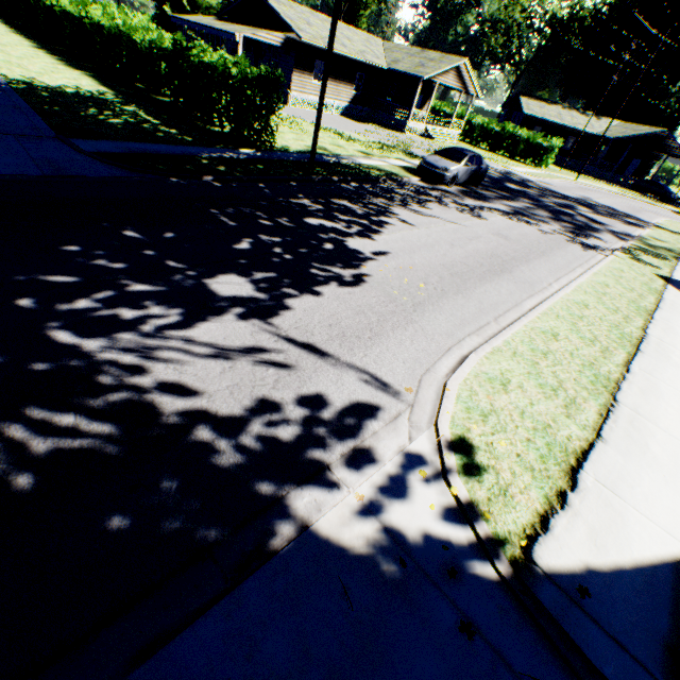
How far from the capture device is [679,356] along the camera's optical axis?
7.82 meters

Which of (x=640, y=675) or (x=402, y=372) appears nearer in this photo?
(x=640, y=675)

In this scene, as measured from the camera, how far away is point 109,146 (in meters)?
10.1

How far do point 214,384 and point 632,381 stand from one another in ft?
24.5

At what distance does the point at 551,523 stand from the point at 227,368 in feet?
13.8

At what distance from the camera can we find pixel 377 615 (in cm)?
276

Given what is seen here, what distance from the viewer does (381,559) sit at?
10.2 feet

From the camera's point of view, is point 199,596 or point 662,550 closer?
point 199,596

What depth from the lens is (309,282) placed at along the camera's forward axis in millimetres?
6742

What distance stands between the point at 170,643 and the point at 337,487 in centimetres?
175

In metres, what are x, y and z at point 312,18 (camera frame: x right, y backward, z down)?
(-2.29, -28.77, -27.19)

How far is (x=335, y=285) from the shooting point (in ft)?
22.6

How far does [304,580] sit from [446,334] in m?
4.79

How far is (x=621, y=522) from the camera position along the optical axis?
12.9 feet

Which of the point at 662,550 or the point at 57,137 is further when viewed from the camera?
the point at 57,137

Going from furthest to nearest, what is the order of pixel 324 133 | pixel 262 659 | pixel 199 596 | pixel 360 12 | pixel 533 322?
pixel 360 12
pixel 324 133
pixel 533 322
pixel 199 596
pixel 262 659

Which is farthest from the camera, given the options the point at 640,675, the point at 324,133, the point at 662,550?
the point at 324,133

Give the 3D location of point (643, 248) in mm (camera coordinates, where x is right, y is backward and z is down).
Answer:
(14610, -16375, -4426)

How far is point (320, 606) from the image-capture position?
273cm

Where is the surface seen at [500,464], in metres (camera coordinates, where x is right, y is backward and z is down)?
(1.98, -4.18, 1.53)

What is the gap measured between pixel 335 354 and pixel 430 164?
15.3 meters

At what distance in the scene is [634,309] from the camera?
9.51m

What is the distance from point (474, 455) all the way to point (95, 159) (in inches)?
446
